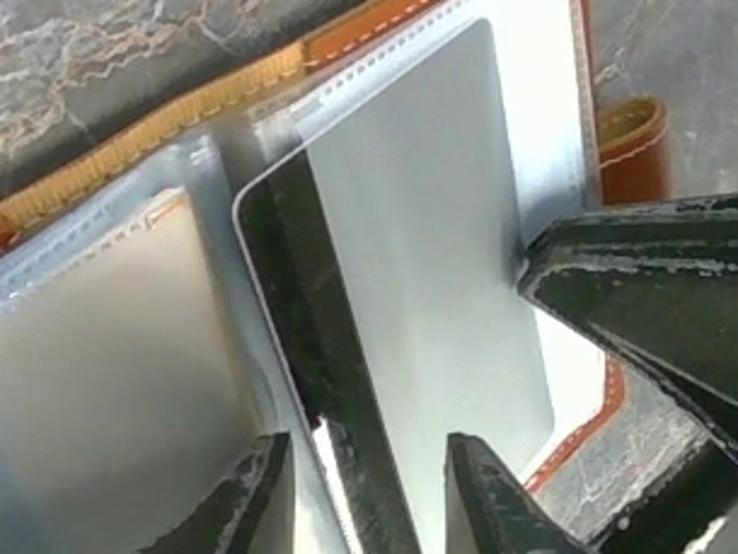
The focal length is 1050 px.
Depth ordering question: the surface at [523, 59] in front of the surface at [274, 327] relative to the camera? Answer in JSON. -> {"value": false}
Depth to the surface at [160, 393], please. Measure in millimeters. Answer in JSON. -> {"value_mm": 131}
Along the viewing direction, how far away is the surface at [383, 296] in millimeters? Answer in JSON. -> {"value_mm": 153}
camera to the surface at [664, 97] distance pls
Measure in millimeters. Answer in JSON. -> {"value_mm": 207}
